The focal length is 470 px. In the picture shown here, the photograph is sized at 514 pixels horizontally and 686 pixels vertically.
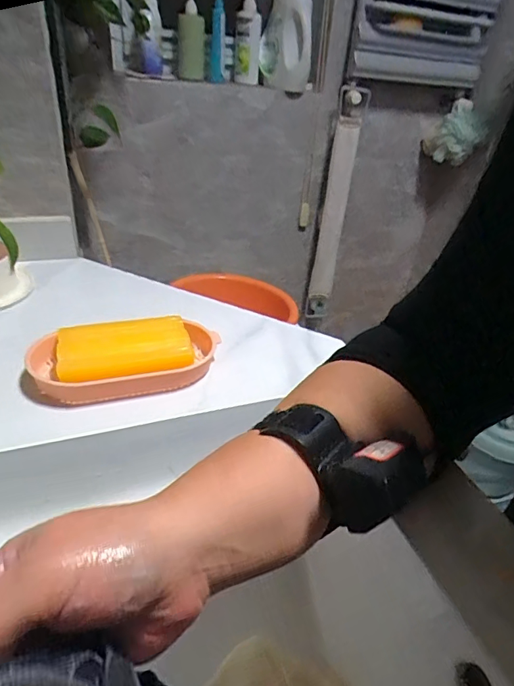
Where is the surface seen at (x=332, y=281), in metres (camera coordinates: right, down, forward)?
(0.269, -0.218, 1.688)

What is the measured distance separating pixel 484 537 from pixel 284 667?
0.558 feet

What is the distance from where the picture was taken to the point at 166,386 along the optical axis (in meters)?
0.394

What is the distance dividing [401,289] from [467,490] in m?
1.832

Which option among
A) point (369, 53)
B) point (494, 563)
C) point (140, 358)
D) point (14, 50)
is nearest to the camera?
point (494, 563)

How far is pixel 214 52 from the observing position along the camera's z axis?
4.409ft

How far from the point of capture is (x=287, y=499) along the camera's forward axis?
0.795ft

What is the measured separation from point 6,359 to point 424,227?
1.652 m

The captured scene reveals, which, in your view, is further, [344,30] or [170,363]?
[344,30]

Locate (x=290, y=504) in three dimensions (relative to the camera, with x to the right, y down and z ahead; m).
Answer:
(0.018, 0.084, 0.242)

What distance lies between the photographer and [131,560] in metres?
0.195

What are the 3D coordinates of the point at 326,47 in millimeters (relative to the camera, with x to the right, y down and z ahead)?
(196, -828, 1371)

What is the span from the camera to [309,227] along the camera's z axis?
159.3cm

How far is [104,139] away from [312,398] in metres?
1.043

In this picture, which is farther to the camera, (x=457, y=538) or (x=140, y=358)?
(x=140, y=358)

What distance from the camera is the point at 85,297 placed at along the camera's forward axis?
549 millimetres

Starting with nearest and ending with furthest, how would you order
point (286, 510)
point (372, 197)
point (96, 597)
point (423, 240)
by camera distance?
point (96, 597) → point (286, 510) → point (372, 197) → point (423, 240)

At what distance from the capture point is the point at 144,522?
0.211m

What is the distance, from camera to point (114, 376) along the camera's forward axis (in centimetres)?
37.0

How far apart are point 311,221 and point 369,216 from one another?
22.5 cm

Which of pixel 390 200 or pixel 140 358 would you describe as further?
pixel 390 200

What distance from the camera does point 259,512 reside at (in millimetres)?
236

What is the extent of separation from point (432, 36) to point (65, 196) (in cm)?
125.3
